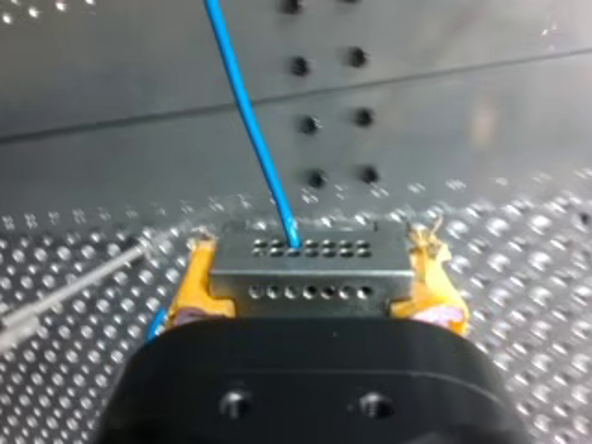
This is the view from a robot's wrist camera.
Seen from the camera, the perforated table at column 565, row 304 lies at a depth of 12.0in.
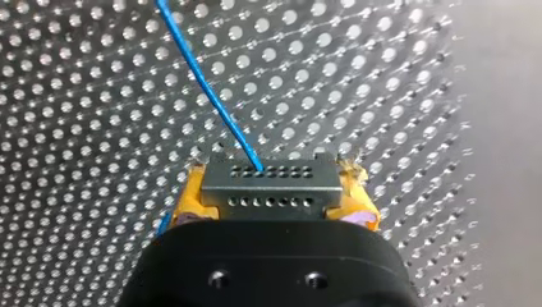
Seen from the camera, pixel column 404, row 206 lies at a depth of 12.7in.
